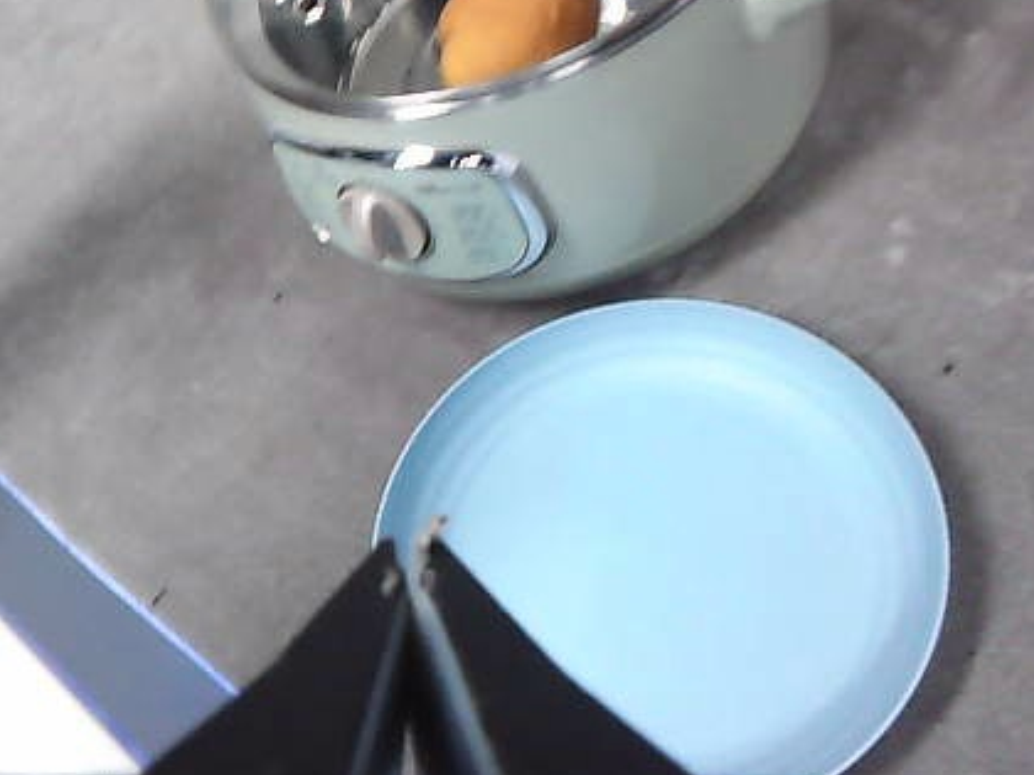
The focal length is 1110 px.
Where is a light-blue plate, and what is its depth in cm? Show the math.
Location: (700, 505)
Endpoints: (492, 354), (917, 677)
Span in the image = √((917 − 492)² + (677 − 354)²) = 534 px
Actual span ≈ 19.3 cm
Depth = focal length × actual span ÷ span in the image = 1110 × 19.3 ÷ 534 = 40.1 cm
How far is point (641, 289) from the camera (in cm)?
48.0
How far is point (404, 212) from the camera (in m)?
0.42
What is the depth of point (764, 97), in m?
0.42
